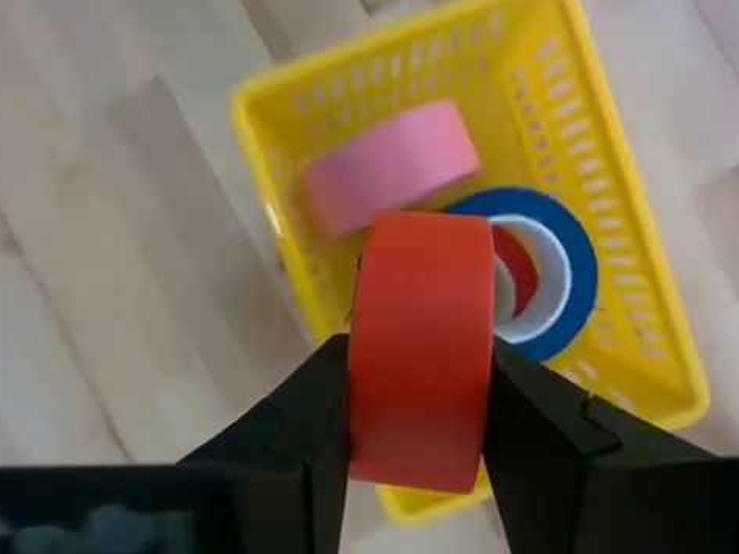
Which sits closer to the camera, the blue roll seen at 539,263 or the red tape roll seen at 419,347, in this frame? That's the red tape roll.
How far does the camera sit from point 413,282 (inches)? Close to 3.5 inches.
Of point 599,95 and point 162,383, which has the smaller depth? It's point 599,95.
distance camera the yellow basket seen at 640,332
Answer in inches. Close to 6.7 inches.
Camera distance of point 101,293 (inches)? That's 8.6 inches.
